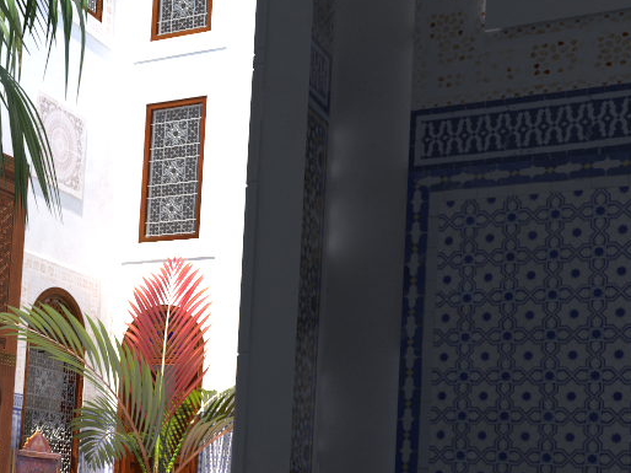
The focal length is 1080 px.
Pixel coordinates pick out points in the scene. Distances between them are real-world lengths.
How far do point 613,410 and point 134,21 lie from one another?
22.2ft

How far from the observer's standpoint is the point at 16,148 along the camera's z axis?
8.87 feet

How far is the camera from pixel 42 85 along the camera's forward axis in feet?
22.3

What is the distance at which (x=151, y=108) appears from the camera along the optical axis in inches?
300

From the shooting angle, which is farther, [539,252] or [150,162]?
[150,162]

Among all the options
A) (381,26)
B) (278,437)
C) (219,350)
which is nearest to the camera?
(278,437)

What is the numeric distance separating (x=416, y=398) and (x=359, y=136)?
43 cm

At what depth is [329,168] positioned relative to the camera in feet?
5.82

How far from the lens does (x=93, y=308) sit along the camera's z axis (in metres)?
7.10

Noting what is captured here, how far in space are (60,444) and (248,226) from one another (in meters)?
5.58

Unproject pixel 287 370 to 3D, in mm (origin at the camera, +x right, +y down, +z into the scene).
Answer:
(-35, 171, 1391)

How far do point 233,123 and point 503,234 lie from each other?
5.81 meters

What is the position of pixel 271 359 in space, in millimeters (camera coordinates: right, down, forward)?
(-56, 159, 1404)

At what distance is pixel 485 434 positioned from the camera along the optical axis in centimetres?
156

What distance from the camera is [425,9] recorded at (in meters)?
1.77

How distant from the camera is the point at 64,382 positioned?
22.7ft

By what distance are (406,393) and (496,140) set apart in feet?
1.29

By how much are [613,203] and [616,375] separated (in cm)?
24

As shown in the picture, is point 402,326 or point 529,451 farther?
point 402,326

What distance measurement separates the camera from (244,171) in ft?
23.7

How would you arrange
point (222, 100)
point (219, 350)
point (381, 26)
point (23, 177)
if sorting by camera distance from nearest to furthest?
point (381, 26) → point (23, 177) → point (219, 350) → point (222, 100)

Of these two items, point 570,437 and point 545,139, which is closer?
point 570,437

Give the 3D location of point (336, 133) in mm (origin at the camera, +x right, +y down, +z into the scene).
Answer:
(31, -160, 1790)
